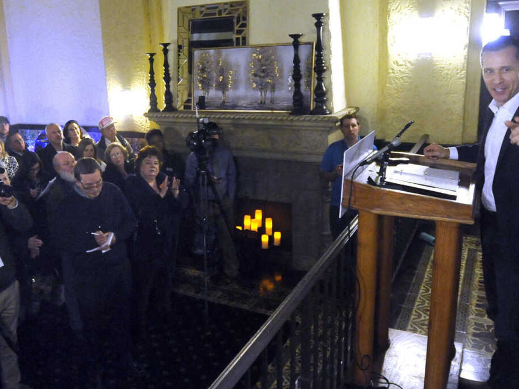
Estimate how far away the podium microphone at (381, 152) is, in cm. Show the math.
Edges: (358, 166), (400, 139)
True size parallel to the image plane ≈ 21.9 cm
Size in the image = √((400 - 358)² + (166 - 139)²) = 50 px
Focal length ≈ 510 px
Distance from the camera = focal length × true size / size in the image = 510 × 21.9 / 50 = 223.4 cm
